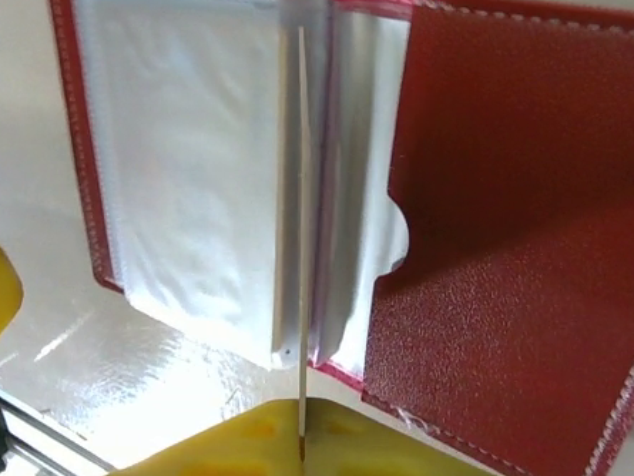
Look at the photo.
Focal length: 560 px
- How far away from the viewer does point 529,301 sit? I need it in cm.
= 11.2
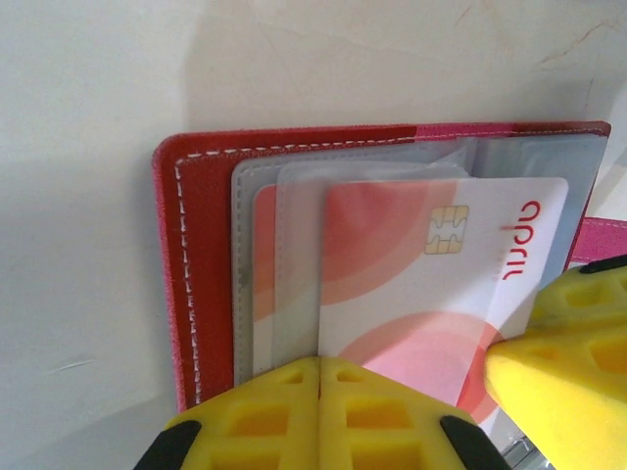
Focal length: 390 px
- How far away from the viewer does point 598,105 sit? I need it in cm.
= 14.1
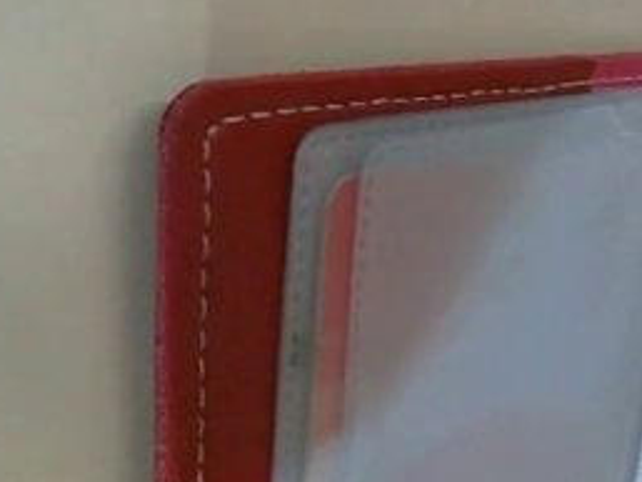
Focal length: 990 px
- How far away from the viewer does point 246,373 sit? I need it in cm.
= 9.2
